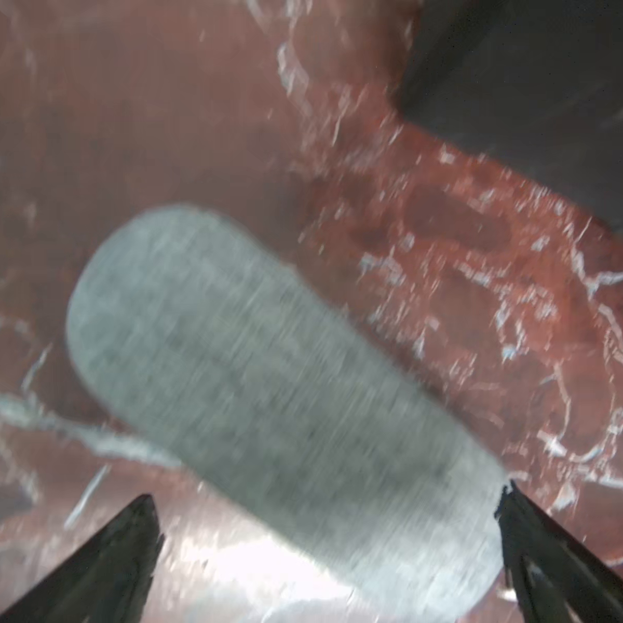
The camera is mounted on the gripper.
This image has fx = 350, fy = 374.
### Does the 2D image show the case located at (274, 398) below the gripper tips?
no

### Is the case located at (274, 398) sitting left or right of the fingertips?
left

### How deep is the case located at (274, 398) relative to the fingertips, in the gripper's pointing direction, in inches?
1.6

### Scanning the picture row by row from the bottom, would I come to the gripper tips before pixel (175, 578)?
no

